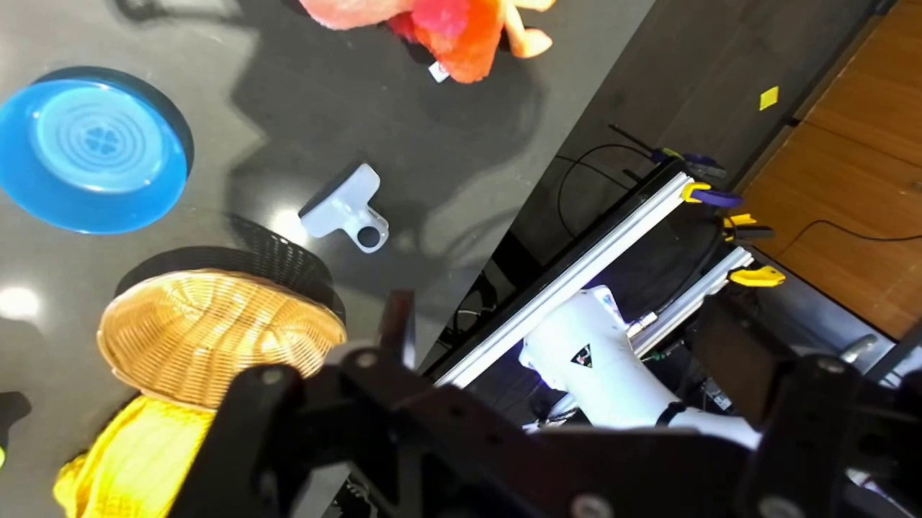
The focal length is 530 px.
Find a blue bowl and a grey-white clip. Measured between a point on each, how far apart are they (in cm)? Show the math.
Blue bowl: at (94, 155), depth ≈ 41.3 cm
Grey-white clip: at (346, 209), depth ≈ 50.8 cm
Gap in the image plane ≈ 18.0 cm
Depth gap = 50.8 - 41.3 = 9.5 cm
Straight-line distance = sqrt(gap in the image plane^2 + depth gap^2) = sqrt(18.0^2 + 9.5^2) = 20.4 cm
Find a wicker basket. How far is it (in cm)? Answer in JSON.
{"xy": [217, 331], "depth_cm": 54.6}
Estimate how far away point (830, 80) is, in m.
2.081
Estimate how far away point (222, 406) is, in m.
0.099
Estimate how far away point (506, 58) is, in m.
0.506
